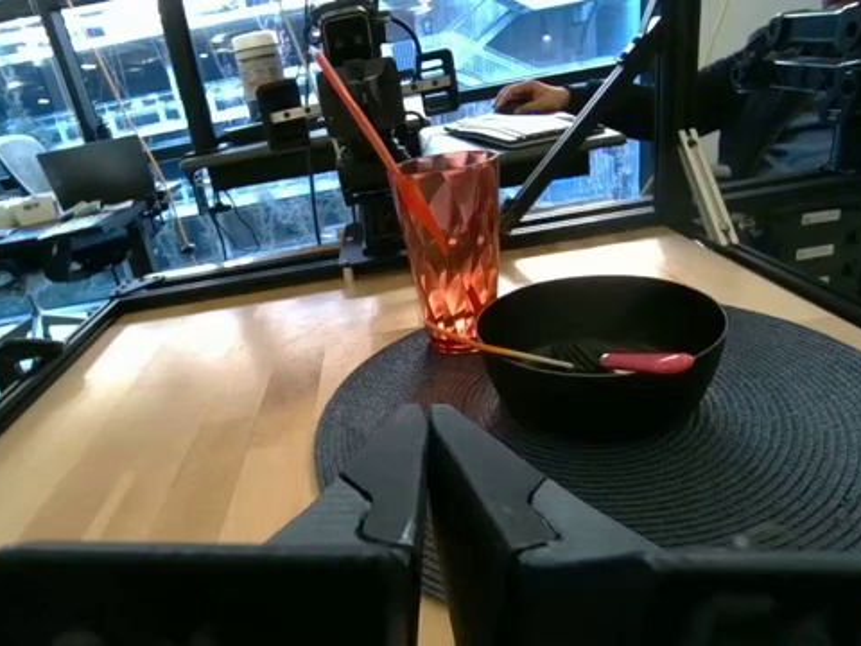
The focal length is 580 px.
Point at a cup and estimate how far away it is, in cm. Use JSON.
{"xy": [452, 178], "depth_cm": 45.4}
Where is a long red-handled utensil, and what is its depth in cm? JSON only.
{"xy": [409, 191], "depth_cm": 46.5}
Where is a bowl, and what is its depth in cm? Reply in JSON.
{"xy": [592, 313], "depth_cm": 47.5}
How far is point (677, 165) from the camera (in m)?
0.69
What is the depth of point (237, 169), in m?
1.08
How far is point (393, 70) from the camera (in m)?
0.55
